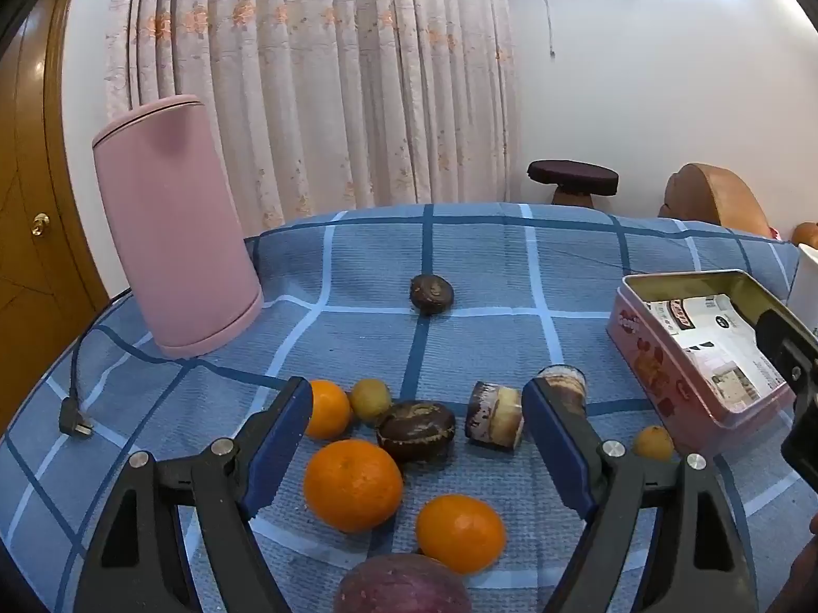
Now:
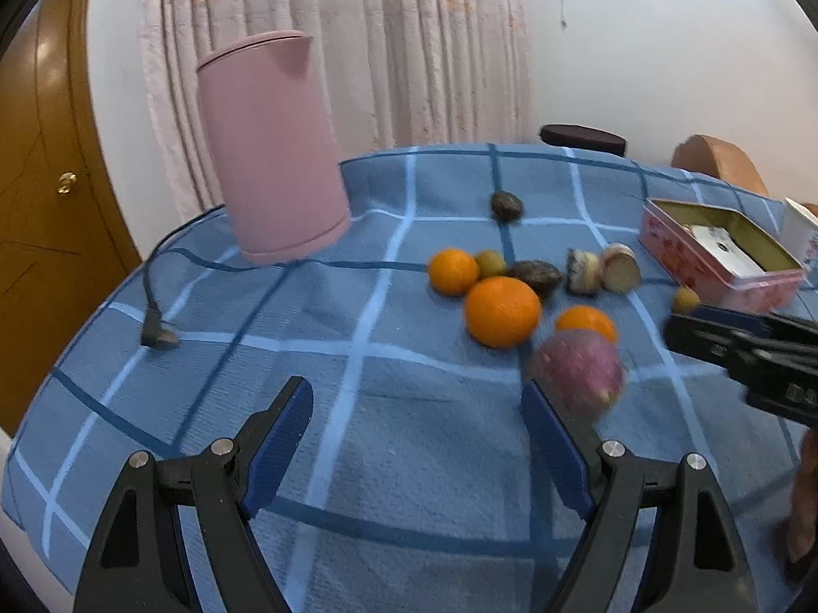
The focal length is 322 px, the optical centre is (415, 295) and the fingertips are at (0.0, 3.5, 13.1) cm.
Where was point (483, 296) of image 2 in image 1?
[319, 472]
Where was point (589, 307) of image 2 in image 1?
[471, 497]
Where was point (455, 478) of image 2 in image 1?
out of view
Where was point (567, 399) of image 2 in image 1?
out of view
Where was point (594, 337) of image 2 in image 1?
[412, 591]
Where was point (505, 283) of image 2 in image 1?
[347, 459]
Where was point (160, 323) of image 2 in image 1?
[76, 413]
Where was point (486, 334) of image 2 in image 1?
[321, 515]
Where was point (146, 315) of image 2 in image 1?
[63, 405]
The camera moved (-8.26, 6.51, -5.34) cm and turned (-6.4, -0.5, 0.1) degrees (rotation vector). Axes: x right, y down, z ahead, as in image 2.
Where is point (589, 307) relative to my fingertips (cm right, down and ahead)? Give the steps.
Same point in image 1: (471, 497)
Lens distortion: too large to triangulate
Depth by eye ≈ 17.3 cm
Right of the camera ≈ 10.5 cm
Down from the camera ≈ 0.8 cm
Offset = (right, down, depth) - fingertips = (10.5, 0.8, 17.3) - (0.0, 3.5, 13.1) = (10.5, -2.7, 4.2) cm
Between the fingers? no
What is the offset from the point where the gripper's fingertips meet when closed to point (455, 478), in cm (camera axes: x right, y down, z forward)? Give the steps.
Same point in image 1: out of view, so can't triangulate
Depth by eye ≈ 13.0 cm
Right of the camera ≈ 1.9 cm
Down from the camera ≈ 8.4 cm
Offset = (right, down, depth) - fingertips = (1.9, 8.4, 13.0) - (0.0, 3.5, 13.1) = (1.9, 4.9, -0.1) cm
Between the fingers? no
